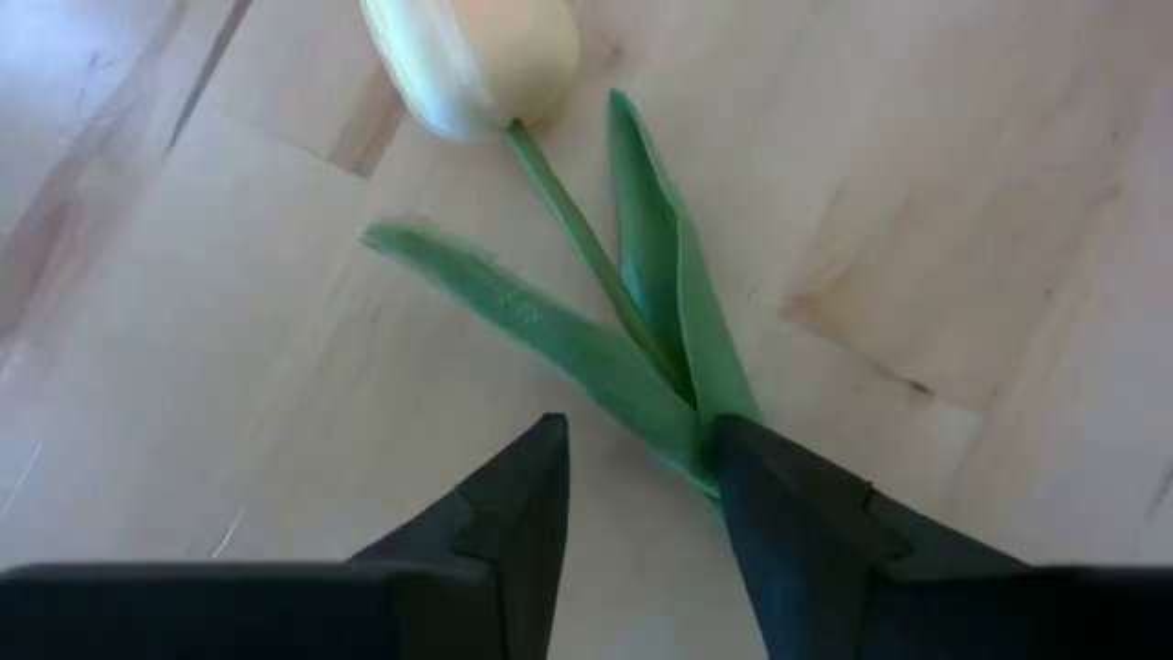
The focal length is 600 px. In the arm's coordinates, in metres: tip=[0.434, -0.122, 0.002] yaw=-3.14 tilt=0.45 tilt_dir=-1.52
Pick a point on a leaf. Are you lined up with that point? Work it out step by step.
Leaf: pixel (580, 345)
Where the gripper would land: (646, 438)
Error right in the image ~ -0.012 m
Error up in the image ~ 0.017 m
Image right, in the arm's axes = (cos(yaw), sin(yaw)) = (cos(-3.14), sin(-3.14)) = (-1.000, -0.002)
Image up, in the arm's axes = (-sin(yaw), cos(yaw)) = (0.002, -1.000)
Move = error right * image right + error up * image up = -0.012 * (-1.000, -0.002) + 0.017 * (0.002, -1.000) = (0.012, -0.017) m
Goal = tip + move = (0.434, -0.122) + (0.012, -0.017) = (0.446, -0.139) m
Distance to move = sqrt(0.012**2 + (-0.017)**2) = 0.021 m
Lined up (within 0.02 m)? 0.021 >= 0.02, so no
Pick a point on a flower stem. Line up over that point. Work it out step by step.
Flower stem: pixel (526, 153)
Where the gripper would land: (646, 438)
Error right in the image ~ -0.023 m
Error up in the image ~ 0.056 m
Image right, in the arm's axes = (cos(yaw), sin(yaw)) = (cos(-3.14), sin(-3.14)) = (-1.000, -0.002)
Image up, in the arm's axes = (-sin(yaw), cos(yaw)) = (0.002, -1.000)
Move = error right * image right + error up * image up = -0.023 * (-1.000, -0.002) + 0.056 * (0.002, -1.000) = (0.023, -0.056) m
Goal = tip + move = (0.434, -0.122) + (0.023, -0.056) = (0.457, -0.178) m
Distance to move = sqrt(0.023**2 + (-0.056)**2) = 0.061 m
Lined up to begin with (within 0.02 m)? 0.061 >= 0.02, so no
